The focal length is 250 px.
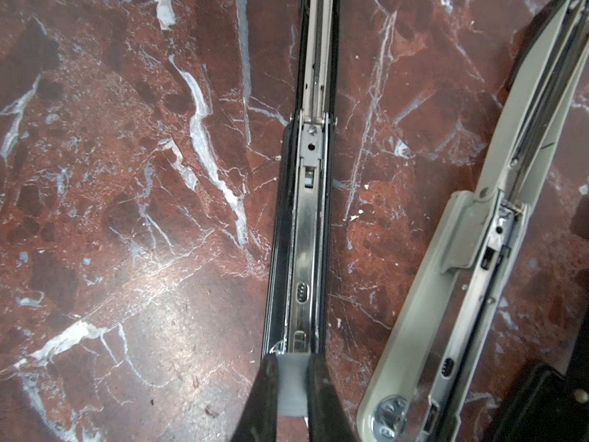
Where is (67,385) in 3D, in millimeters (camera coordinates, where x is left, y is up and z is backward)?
(132, -89, -141)

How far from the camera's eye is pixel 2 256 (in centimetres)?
14.7

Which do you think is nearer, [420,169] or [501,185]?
[501,185]

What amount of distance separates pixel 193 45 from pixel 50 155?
11.3cm

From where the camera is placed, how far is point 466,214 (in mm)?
148

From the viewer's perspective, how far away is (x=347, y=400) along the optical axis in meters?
0.147

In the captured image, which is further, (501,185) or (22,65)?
(22,65)

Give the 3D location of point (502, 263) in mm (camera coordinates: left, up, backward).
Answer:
(-108, -21, -132)

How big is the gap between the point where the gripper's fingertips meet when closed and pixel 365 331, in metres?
0.074

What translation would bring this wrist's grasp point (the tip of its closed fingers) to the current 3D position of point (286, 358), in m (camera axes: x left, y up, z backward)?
(0.000, 0.000, -0.005)

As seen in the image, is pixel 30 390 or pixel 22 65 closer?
pixel 30 390

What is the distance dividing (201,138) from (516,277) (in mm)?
215

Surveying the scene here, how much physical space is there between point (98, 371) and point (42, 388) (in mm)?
32

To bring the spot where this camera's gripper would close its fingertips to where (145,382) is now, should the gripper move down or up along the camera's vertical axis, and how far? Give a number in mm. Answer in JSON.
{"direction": "down", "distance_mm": 37}

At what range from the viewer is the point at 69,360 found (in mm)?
142

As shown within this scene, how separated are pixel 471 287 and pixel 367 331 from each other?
60mm

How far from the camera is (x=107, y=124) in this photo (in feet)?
0.519

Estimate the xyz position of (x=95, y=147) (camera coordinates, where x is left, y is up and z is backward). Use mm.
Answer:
(127, 44, -156)

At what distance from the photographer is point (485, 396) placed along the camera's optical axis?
15.0cm

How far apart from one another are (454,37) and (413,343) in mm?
190

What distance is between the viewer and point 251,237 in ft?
0.506

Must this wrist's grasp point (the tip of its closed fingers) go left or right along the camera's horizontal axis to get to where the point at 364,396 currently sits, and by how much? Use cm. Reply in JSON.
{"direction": "right", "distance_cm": 4.4}

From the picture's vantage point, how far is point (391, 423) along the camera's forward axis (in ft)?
0.449

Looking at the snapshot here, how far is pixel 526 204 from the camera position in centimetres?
13.5

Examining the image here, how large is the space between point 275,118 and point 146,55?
9.5 cm
